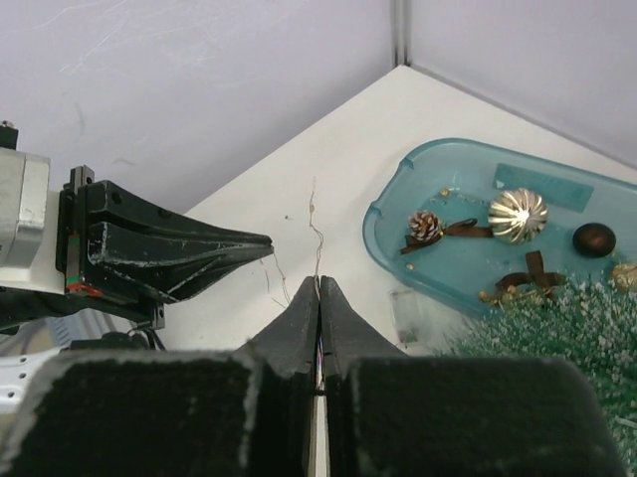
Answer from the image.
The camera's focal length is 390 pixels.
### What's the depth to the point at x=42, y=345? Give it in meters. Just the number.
0.544

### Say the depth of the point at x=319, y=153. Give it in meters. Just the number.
0.729

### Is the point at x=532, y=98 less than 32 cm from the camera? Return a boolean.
False

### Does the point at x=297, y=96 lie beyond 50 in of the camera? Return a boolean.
False

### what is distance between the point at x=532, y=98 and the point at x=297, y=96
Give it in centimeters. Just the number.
43.3

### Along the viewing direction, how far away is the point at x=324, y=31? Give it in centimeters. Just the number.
71.5

